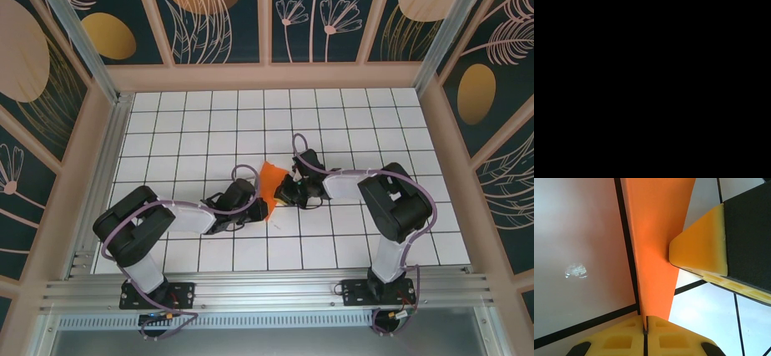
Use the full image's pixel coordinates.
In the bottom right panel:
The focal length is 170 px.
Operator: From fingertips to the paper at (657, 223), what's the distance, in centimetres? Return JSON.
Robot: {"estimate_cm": 6.1}
